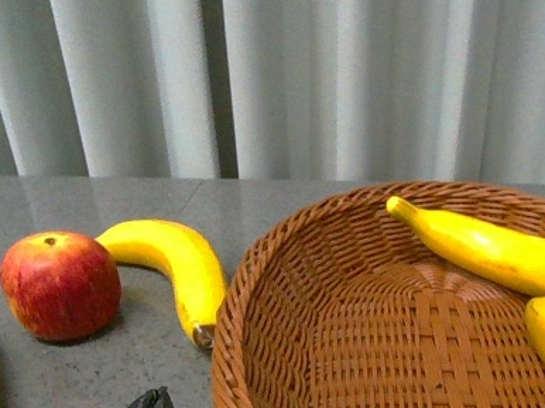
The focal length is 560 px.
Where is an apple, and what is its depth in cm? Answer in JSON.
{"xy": [60, 280], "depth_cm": 34.9}
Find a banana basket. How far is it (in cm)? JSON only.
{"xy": [388, 404], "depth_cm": 30.7}
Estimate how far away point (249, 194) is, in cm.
60.4
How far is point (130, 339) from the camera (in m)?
0.376
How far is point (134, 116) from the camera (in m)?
0.651
